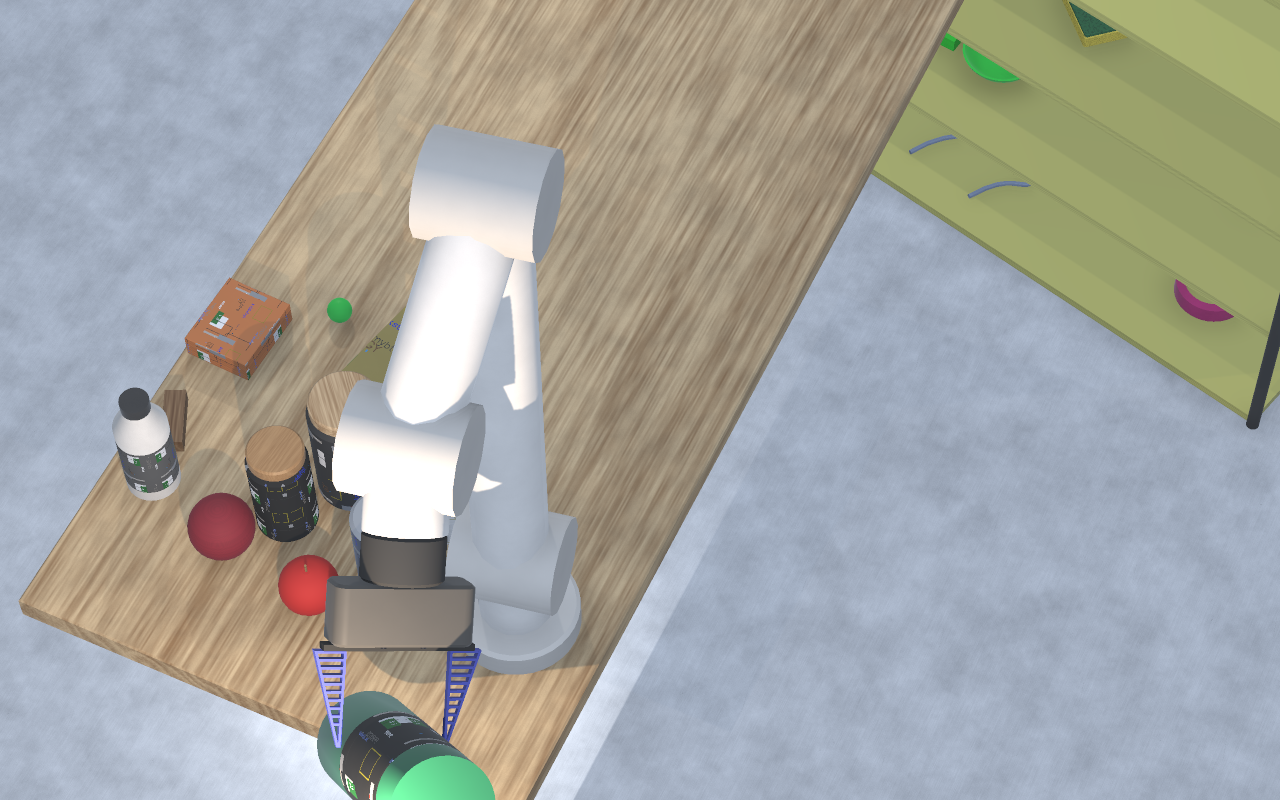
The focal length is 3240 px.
Q: Distance between the jar at (281, 483) and the point at (859, 85) please
Answer in a sentence.
A: It's about 2.7 feet.
Q: Need depth of the point at (129, 390) from the camera. Tell me briefly.
A: Around 10.3 feet.
Q: Report the point-to-point distance between the bottle at (145, 446) and the ball at (221, 526). Tell me briefly.
A: About 0.4 feet apart.
Q: Estimate the camera's range to the bottle at (145, 446). Answer in a sentence.
A: Its depth is about 10.4 feet.
Q: How far from the camera would you say the point at (909, 636) is? Answer in a sentence.
A: Its depth is about 13.4 feet.
Q: What's the distance to the point at (448, 506) from the camera position? Tell me briefly.
A: 8.7 feet from the camera.
Q: How far does the camera sit from the jar at (281, 483)? Answer in a sentence.
A: It's roughly 10.2 feet from the lens.
Q: Judging from the image, how far is the point at (129, 390) from the point at (490, 632)? Tell me briefly.
A: Estimated: 1.4 feet.
